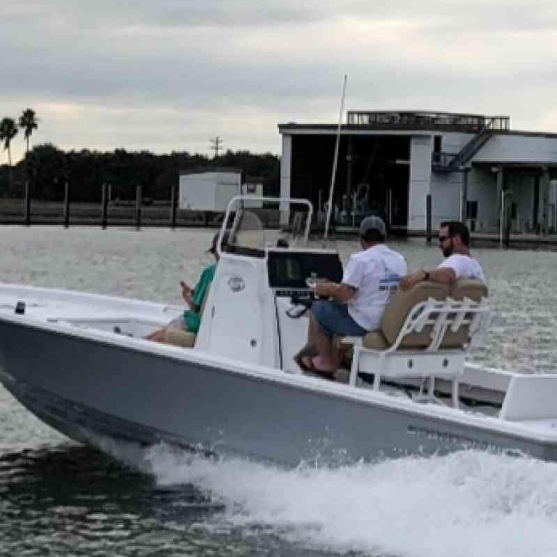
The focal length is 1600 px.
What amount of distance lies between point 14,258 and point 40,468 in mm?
51794

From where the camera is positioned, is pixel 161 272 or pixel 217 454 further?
pixel 161 272

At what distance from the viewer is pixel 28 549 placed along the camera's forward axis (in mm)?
11163

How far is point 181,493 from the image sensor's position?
12.6 meters

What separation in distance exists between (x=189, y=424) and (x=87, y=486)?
140 cm

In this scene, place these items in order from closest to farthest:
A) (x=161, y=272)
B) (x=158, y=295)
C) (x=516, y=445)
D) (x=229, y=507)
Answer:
1. (x=516, y=445)
2. (x=229, y=507)
3. (x=158, y=295)
4. (x=161, y=272)

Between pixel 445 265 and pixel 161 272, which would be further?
pixel 161 272

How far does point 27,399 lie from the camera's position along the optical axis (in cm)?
1416

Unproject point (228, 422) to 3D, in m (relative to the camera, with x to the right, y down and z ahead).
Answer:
(-0.38, 1.09, 12.10)

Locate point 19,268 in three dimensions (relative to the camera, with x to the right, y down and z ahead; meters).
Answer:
(-9.27, -0.35, 57.19)

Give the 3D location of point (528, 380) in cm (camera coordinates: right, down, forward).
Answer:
(171, 70, 1089)

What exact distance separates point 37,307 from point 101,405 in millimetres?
2112

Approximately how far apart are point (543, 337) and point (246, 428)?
20898 mm

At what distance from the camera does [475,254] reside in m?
78.6

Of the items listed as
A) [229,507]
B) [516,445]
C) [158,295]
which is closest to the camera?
[516,445]

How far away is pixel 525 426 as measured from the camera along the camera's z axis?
1025cm

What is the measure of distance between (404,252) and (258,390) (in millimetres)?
65144

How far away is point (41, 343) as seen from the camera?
13436 millimetres

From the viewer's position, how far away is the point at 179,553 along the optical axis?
11.0 metres

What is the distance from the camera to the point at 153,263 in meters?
64.7

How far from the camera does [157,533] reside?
11.6 meters

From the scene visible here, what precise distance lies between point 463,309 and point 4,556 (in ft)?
11.9

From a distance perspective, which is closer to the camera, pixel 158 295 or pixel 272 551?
pixel 272 551
